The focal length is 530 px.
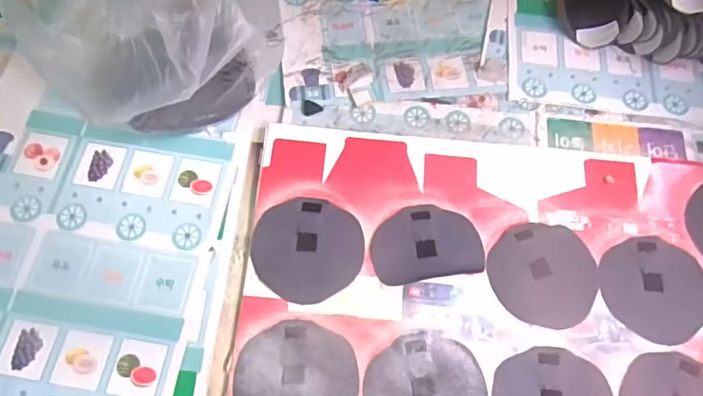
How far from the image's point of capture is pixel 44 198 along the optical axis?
29.73 inches

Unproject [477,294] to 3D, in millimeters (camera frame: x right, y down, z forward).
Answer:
(171, 131, 722)

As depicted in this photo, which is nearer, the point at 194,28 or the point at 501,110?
the point at 194,28

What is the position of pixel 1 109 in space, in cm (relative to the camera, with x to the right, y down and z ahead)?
(-53.3, -13.5, 81.0)

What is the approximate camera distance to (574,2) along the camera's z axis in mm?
1033

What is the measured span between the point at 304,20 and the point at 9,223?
0.55 metres

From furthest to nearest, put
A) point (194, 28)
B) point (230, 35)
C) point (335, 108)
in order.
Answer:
point (335, 108) > point (230, 35) > point (194, 28)

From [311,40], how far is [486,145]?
0.34 m

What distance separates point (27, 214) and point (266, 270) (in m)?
0.35

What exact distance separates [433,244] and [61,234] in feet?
1.69

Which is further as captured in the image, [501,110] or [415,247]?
[501,110]

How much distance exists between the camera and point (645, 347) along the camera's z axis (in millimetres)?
699

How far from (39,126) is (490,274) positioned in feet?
2.28

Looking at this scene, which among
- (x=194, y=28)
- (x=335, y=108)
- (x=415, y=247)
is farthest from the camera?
(x=335, y=108)

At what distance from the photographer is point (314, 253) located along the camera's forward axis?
0.73 m

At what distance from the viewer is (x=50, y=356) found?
2.197 ft

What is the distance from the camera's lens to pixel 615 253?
75.8 cm

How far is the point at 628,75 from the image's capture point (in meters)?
0.89

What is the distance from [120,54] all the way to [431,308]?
506 mm

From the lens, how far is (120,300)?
0.70 metres

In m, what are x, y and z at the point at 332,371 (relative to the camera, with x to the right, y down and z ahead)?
(-0.023, 0.216, 0.661)

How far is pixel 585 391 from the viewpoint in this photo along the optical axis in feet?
2.20

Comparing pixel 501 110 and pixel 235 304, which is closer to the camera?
pixel 235 304
